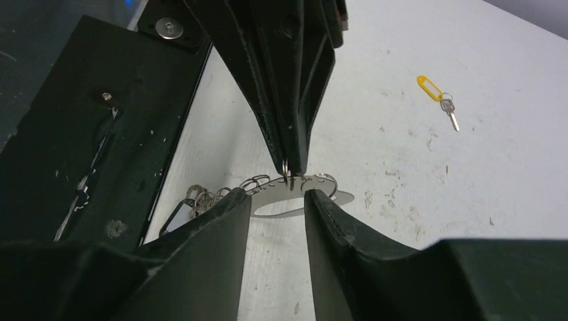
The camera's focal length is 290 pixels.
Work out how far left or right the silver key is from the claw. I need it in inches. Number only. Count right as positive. 10.1
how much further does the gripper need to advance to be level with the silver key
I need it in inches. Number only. 10.6
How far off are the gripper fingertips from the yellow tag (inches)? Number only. 15.5
